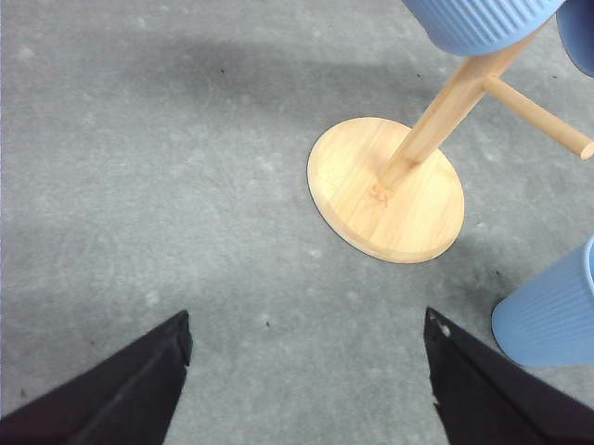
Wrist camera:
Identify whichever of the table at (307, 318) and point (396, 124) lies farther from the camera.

point (396, 124)

